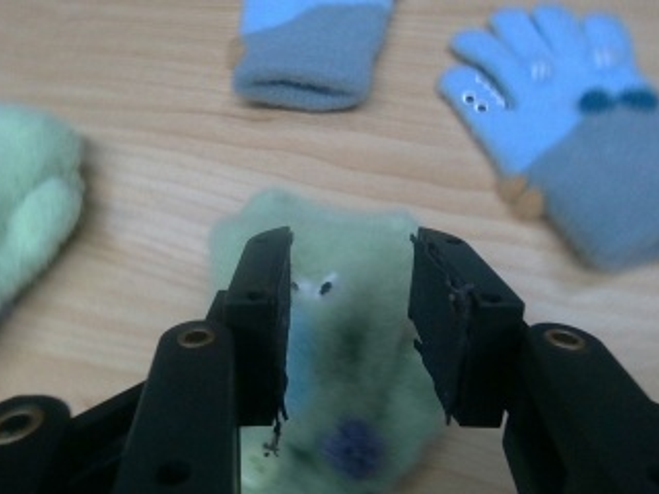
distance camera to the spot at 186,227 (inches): 7
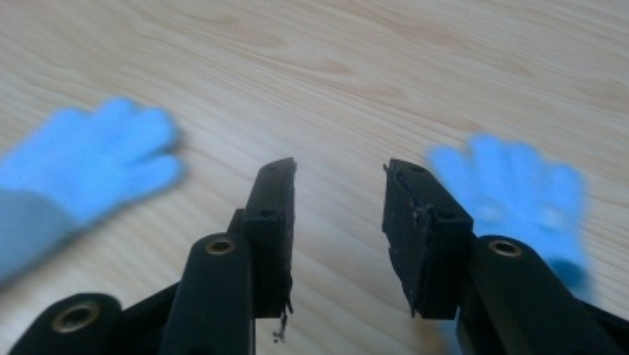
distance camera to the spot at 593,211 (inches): 7
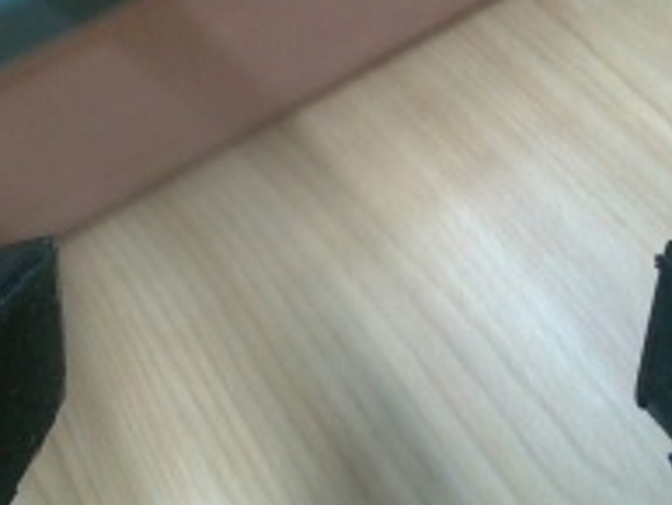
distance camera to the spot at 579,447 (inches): 7
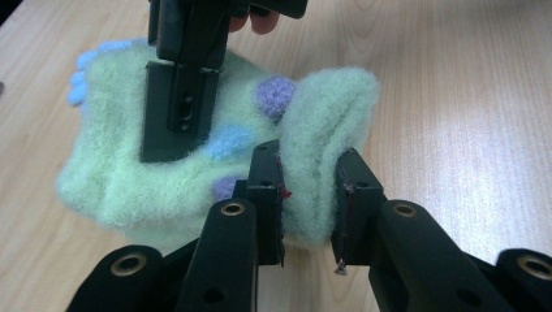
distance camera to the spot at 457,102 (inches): 6
